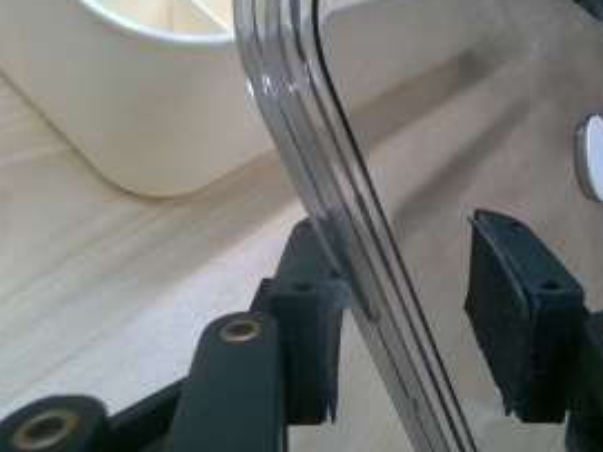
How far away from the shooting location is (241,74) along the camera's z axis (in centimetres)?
15.2

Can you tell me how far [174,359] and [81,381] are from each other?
26 mm

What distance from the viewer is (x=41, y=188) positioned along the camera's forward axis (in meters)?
0.182

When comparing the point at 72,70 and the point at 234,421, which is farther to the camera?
the point at 72,70

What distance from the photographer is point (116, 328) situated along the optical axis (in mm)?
161

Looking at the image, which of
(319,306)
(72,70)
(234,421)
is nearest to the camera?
(234,421)

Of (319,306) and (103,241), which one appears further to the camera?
(103,241)

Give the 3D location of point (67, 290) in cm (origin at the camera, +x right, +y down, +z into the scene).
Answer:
(-7.3, 2.0, 16.3)

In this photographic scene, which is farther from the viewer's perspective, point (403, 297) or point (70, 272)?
point (70, 272)

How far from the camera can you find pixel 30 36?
0.165 meters

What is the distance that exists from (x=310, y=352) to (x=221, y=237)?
12.0cm

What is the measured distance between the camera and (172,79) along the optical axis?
0.139 m

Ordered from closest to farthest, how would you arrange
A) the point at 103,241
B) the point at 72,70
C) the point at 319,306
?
1. the point at 319,306
2. the point at 72,70
3. the point at 103,241

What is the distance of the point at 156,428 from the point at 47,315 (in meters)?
0.108

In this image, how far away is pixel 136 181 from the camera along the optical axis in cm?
18.1

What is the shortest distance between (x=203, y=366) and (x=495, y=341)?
0.170 ft

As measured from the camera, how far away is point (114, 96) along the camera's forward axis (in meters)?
0.149

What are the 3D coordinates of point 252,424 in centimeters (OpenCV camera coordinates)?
(-0.5, 2.2, 5.4)

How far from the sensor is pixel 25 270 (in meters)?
0.164

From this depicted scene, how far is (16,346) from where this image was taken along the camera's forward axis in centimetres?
15.0

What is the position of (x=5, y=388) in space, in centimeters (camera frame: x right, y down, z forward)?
(-8.1, 4.5, 14.4)

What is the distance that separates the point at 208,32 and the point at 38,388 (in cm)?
13.5
